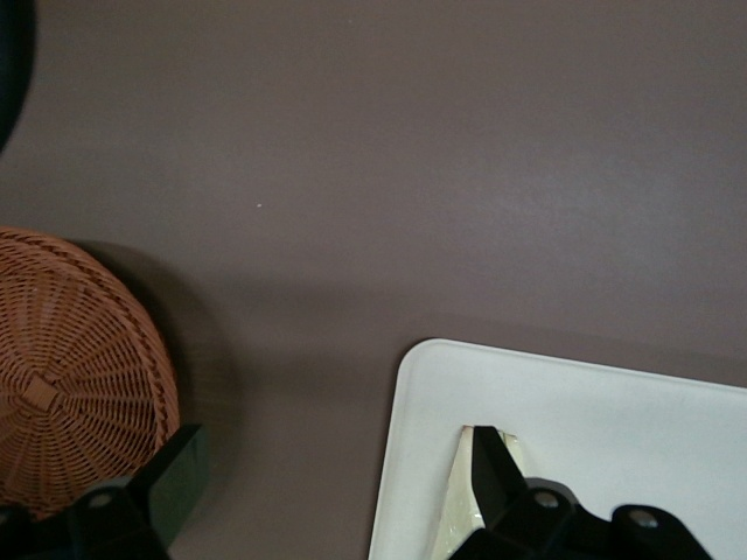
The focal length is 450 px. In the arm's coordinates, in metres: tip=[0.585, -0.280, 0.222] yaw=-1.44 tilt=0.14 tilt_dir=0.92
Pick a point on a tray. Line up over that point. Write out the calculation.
Tray: pixel (607, 433)
Going straight down, the gripper lands at: (387, 330)
Gap right in the image ≈ 0.181 m
Gap up in the image ≈ -0.085 m
Image right, in the arm's axes = (cos(yaw), sin(yaw)) = (cos(-1.44), sin(-1.44)) = (0.130, -0.991)
Image up, in the arm's axes = (-sin(yaw), cos(yaw)) = (0.991, 0.130)
Move = gap right × image right + gap up × image up = 0.181 × (0.130, -0.991) + (-0.085) × (0.991, 0.130) = (-0.061, -0.190) m
Goal = tip + move = (0.585, -0.280) + (-0.061, -0.190) = (0.524, -0.470) m
Distance to move = √((-0.061)² + (-0.190)²) = 0.200 m
Lined up already (within 0.02 m)? 0.200 ≥ 0.02, so no
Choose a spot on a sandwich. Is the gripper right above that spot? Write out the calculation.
Sandwich: pixel (461, 496)
Going straight down, the gripper lands at: (387, 330)
Gap right in the image ≈ 0.063 m
Gap up in the image ≈ -0.143 m
Image right, in the arm's axes = (cos(yaw), sin(yaw)) = (cos(-1.44), sin(-1.44)) = (0.130, -0.991)
Image up, in the arm's axes = (-sin(yaw), cos(yaw)) = (0.991, 0.130)
Move = gap right × image right + gap up × image up = 0.063 × (0.130, -0.991) + (-0.143) × (0.991, 0.130) = (-0.134, -0.081) m
Goal = tip + move = (0.585, -0.280) + (-0.134, -0.081) = (0.451, -0.361) m
Distance to move = √((-0.134)² + (-0.081)²) = 0.157 m
Lined up (within 0.02 m)? 0.157 ≥ 0.02, so no
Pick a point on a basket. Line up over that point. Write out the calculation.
Basket: pixel (76, 373)
Going straight down, the gripper lands at: (387, 330)
Gap right in the image ≈ -0.273 m
Gap up in the image ≈ -0.038 m
Image right, in the arm's axes = (cos(yaw), sin(yaw)) = (cos(-1.44), sin(-1.44)) = (0.130, -0.991)
Image up, in the arm's axes = (-sin(yaw), cos(yaw)) = (0.991, 0.130)
Move = gap right × image right + gap up × image up = -0.273 × (0.130, -0.991) + (-0.038) × (0.991, 0.130) = (-0.073, 0.266) m
Goal = tip + move = (0.585, -0.280) + (-0.073, 0.266) = (0.512, -0.014) m
Distance to move = √((-0.073)² + 0.266²) = 0.276 m
Lined up already (within 0.02 m)? 0.276 ≥ 0.02, so no
